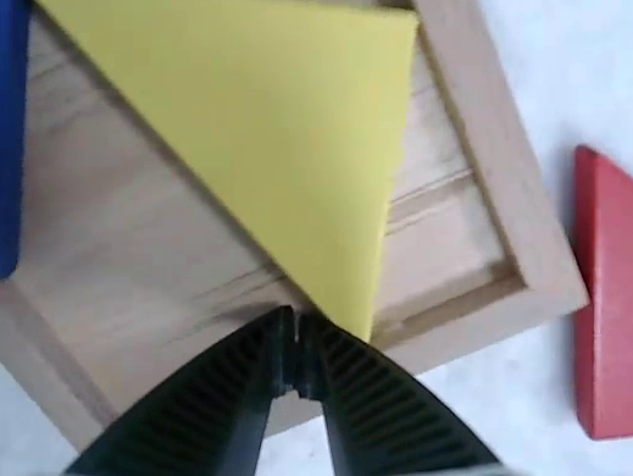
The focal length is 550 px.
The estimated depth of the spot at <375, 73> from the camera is 11.0 cm.
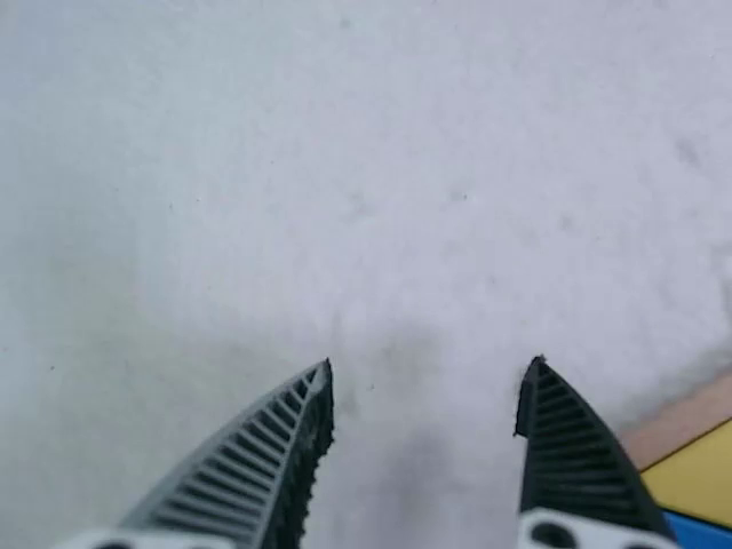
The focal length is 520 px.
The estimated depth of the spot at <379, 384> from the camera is 17.1 cm.
